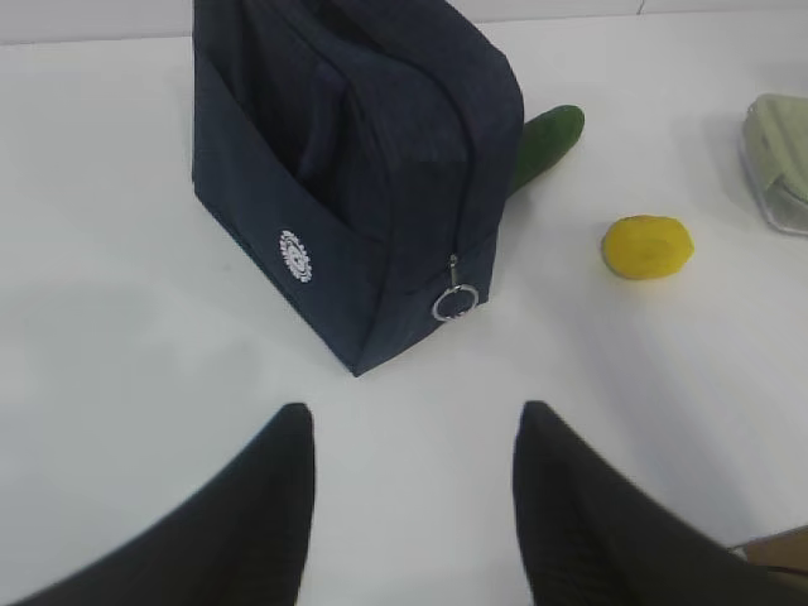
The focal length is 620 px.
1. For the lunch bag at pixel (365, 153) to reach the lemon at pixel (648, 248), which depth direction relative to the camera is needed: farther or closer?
farther
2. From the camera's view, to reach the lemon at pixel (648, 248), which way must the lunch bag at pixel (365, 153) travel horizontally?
right
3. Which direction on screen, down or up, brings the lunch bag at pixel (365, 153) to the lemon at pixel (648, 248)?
down
